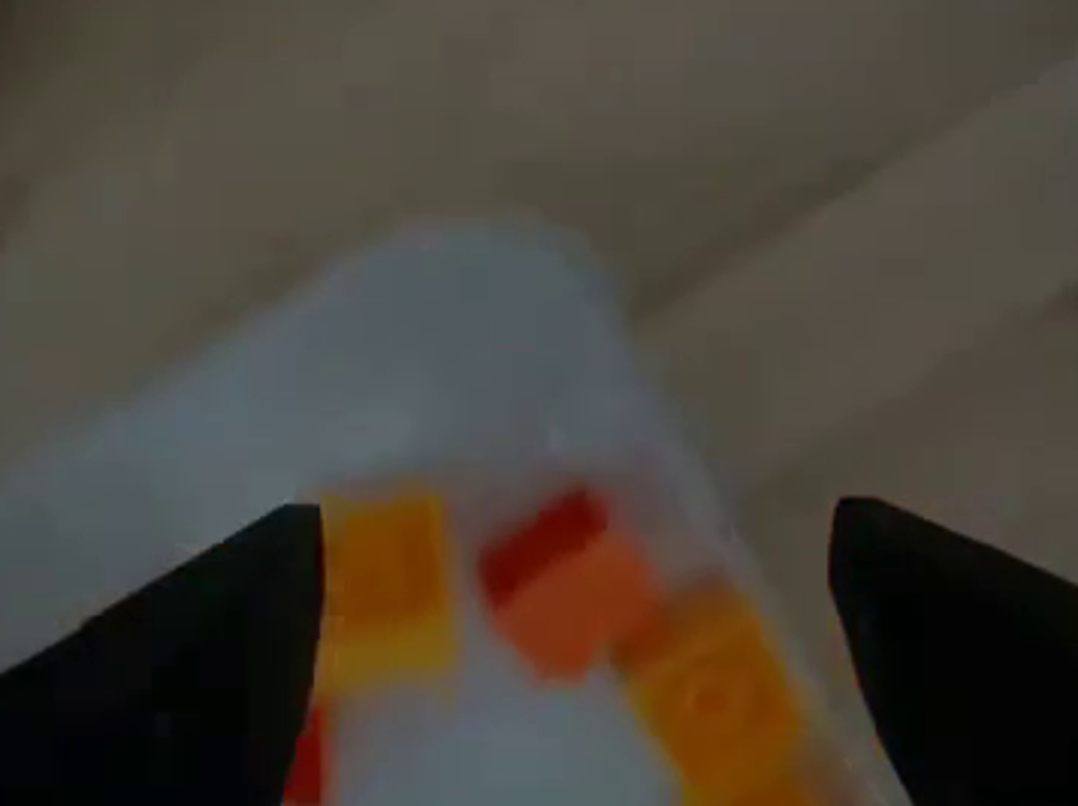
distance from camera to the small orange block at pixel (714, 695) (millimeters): 193
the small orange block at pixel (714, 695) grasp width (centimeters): 2.8
